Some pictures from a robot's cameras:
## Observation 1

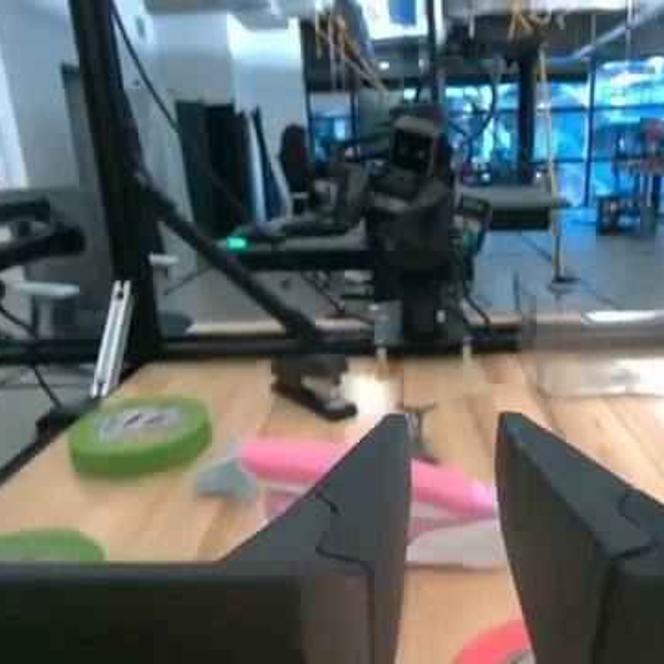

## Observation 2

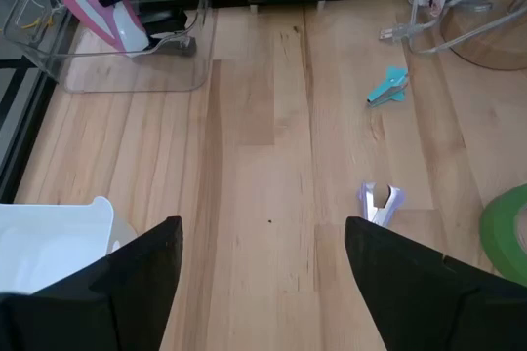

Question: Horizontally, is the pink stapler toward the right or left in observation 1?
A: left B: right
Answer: B

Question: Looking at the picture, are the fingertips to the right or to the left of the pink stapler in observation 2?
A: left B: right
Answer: B

